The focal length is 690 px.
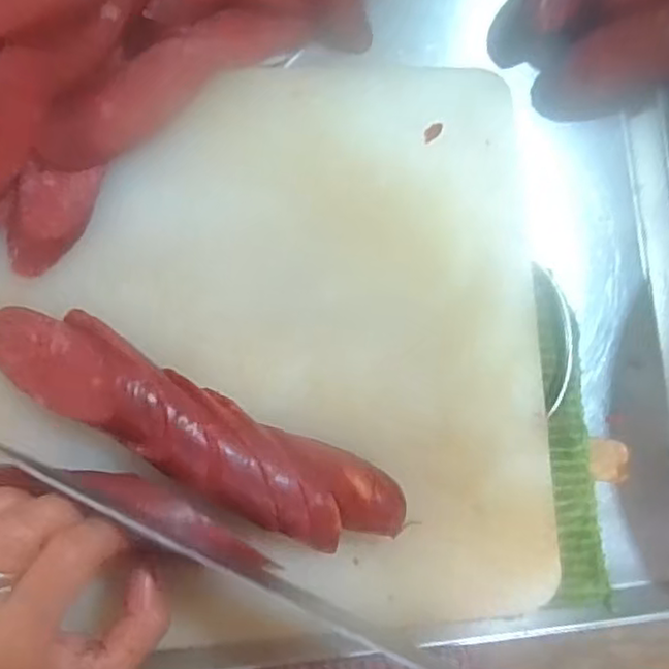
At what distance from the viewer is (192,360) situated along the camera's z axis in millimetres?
347

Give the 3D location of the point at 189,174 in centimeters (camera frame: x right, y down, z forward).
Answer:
(-7.5, -8.1, 35.9)

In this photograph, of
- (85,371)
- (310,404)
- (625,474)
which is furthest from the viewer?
(625,474)

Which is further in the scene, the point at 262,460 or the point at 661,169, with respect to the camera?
the point at 661,169

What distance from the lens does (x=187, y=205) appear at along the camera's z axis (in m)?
0.358

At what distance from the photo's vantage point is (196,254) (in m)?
0.357

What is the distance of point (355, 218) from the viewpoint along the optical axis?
14.48 inches

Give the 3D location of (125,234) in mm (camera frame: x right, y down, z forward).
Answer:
(-106, -50, 349)

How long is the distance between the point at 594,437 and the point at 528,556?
3.44 inches

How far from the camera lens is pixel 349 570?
1.125 feet

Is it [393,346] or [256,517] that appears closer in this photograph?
[256,517]

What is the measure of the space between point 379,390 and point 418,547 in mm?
82

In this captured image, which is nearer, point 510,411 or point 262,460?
point 262,460

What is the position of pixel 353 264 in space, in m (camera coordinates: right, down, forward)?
(0.009, -0.035, 0.364)

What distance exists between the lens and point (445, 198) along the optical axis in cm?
37.6

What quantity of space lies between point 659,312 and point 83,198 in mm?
324

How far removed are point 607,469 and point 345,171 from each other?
220 millimetres

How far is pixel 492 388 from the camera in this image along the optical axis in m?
0.367

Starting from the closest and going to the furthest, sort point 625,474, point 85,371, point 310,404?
1. point 85,371
2. point 310,404
3. point 625,474

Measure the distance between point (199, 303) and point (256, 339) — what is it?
0.035m

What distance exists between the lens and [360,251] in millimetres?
365

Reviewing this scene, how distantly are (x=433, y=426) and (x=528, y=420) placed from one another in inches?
2.08

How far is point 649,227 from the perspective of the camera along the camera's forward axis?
41.5 centimetres
